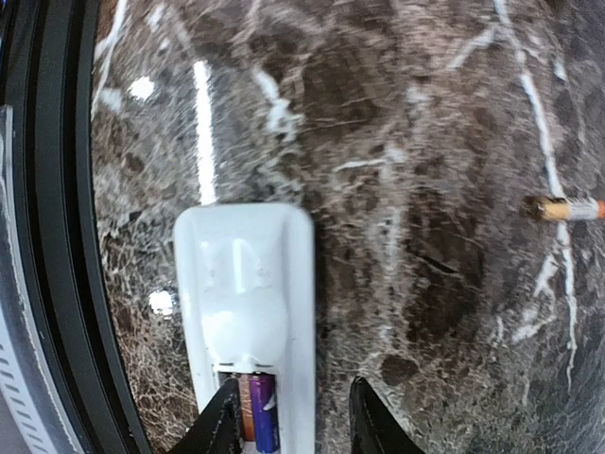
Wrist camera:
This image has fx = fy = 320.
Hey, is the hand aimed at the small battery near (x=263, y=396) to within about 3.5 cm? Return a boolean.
True
